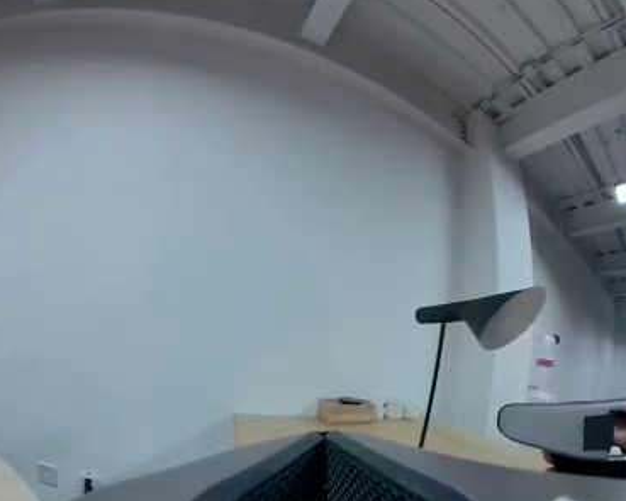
Between the surface at (338, 247) and the surface at (431, 201), the lens is nearest to the surface at (338, 247).
Between the surface at (424, 326) and the surface at (172, 457), the lens is nearest to the surface at (172, 457).
In this image, the depth of the surface at (435, 289) is roughly 142 centimetres.
In camera coordinates, the surface at (299, 150) has a depth of 128 centimetres.
The distance between the camera and the surface at (496, 398) comes out to 110 centimetres.
In the real scene, the surface at (338, 247) and the surface at (172, 457) are separated by 116 centimetres, point to point.
The straight-line distance between the surface at (431, 201) and the surface at (496, 398) is 126 centimetres.
The 3D distance between the surface at (424, 326) and the surface at (435, 289) comes to 24 centimetres.
